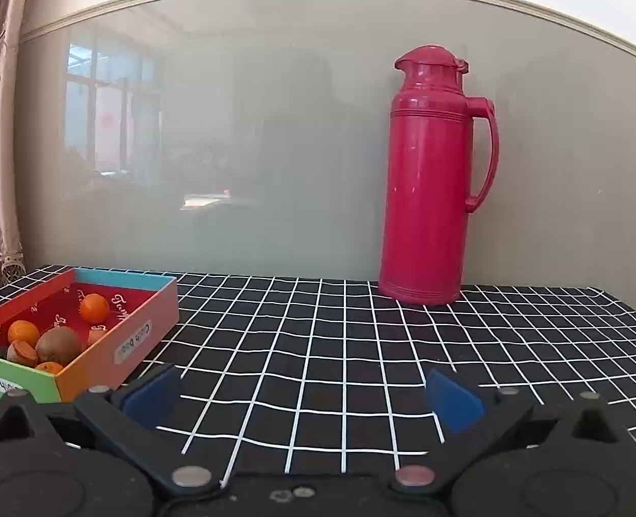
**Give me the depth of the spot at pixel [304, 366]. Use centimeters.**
37.1 cm.

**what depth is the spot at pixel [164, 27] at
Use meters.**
0.579 m.

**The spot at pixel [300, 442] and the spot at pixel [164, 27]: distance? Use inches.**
28.3 in.

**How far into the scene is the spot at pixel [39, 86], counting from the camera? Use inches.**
24.0 in.

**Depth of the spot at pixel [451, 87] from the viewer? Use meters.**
0.486 m.

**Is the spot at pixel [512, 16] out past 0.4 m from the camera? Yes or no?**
Yes.

